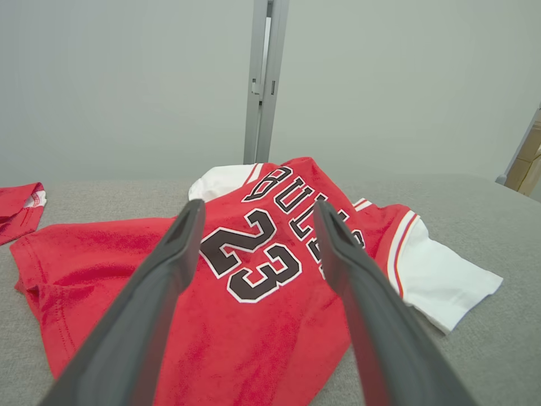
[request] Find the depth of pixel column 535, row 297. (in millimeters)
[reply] 316 millimeters
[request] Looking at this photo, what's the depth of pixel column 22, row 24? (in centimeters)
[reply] 50.2 centimeters
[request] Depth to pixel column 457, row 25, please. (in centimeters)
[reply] 76.2 centimeters
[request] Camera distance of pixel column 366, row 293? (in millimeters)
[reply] 73 millimeters
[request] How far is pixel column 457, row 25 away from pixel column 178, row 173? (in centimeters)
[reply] 88.7 centimeters
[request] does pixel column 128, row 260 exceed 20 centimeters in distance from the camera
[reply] yes
